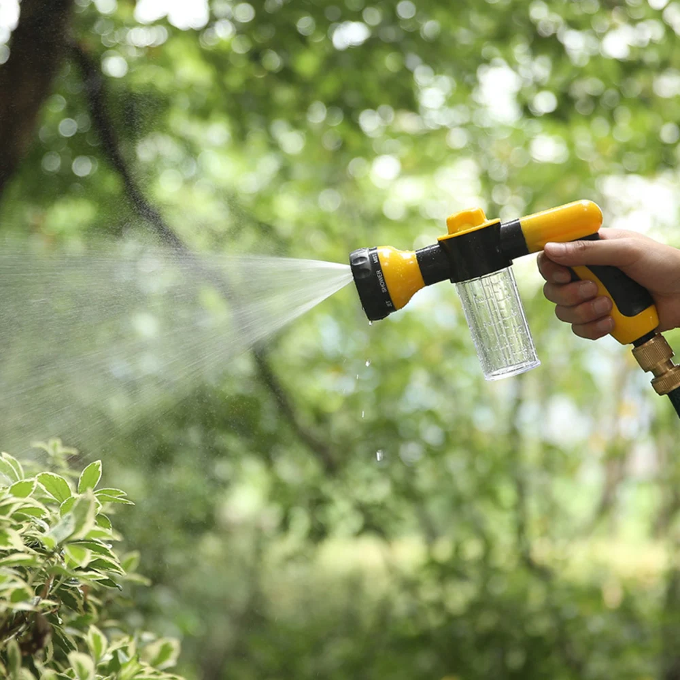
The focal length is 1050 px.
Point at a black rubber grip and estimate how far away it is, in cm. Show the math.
Pixel: (619, 286)
Edge pixels: (579, 239), (644, 310)
Size in pixels = sqrt((644 - 579)^2 + (310 - 239)^2) = 96 px
Physical size ≈ 7.3 cm
Depth = focal length * physical size / size in pixels = 1050 * 7.3 / 96 = 79.8 cm
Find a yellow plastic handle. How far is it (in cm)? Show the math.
Pixel: (606, 278)
Edge pixels: (547, 210), (650, 331)
Size in pixels = sqrt((650 - 547)^2 + (331 - 210)^2) = 159 px
Physical size ≈ 12.1 cm
Depth = focal length * physical size / size in pixels = 1050 * 12.1 / 159 = 79.9 cm
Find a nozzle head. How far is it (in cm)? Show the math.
Pixel: (370, 283)
Edge pixels: (360, 248), (381, 318)
Size in pixels = sqrt((381 - 360)^2 + (318 - 248)^2) = 73 px
Physical size ≈ 5.4 cm
Depth = focal length * physical size / size in pixels = 1050 * 5.4 / 73 = 77.7 cm
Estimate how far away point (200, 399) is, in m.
1.04
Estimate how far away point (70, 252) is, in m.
0.99
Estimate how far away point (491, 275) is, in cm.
78.9
